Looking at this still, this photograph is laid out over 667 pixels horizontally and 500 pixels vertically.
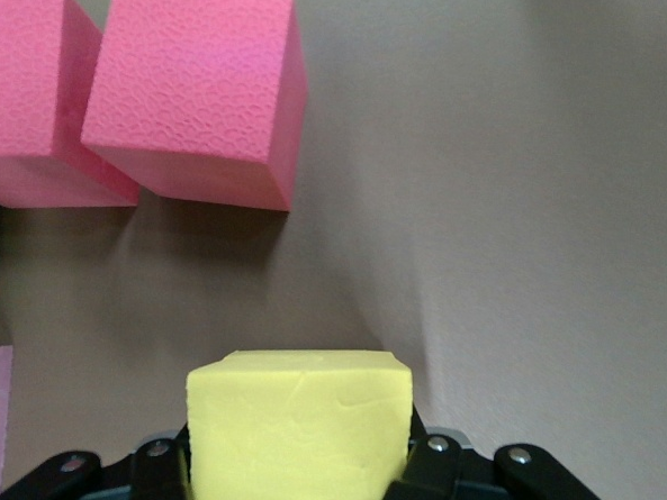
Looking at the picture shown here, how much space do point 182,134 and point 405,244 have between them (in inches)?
3.93

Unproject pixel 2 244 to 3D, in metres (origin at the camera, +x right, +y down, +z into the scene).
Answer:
(-0.147, -0.003, 0.194)

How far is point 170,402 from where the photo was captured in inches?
7.09

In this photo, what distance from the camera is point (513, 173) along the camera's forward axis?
0.628 ft

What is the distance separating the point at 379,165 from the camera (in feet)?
0.639

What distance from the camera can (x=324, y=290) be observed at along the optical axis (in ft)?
0.610

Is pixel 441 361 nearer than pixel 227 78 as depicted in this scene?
No

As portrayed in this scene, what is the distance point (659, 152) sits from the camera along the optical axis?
190 millimetres

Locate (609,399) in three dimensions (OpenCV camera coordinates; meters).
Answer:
(0.112, 0.061, 0.173)

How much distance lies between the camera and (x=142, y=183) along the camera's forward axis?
0.173m

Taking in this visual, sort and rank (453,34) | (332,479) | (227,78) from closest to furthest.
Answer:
(332,479) < (227,78) < (453,34)

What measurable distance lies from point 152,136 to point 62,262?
0.311ft

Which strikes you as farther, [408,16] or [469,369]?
[408,16]

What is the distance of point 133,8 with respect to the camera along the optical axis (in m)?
0.143

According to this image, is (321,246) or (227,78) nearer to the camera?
(227,78)

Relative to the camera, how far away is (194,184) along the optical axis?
0.546 ft

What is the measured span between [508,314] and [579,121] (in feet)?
0.309

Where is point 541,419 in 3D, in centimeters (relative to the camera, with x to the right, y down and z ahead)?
(8.4, 6.8, 17.3)

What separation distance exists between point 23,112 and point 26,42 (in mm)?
25

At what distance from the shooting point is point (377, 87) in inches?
7.95

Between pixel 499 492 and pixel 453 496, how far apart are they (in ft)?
0.053

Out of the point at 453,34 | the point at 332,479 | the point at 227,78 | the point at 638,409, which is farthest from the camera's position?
the point at 453,34

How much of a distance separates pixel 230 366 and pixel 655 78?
223 millimetres
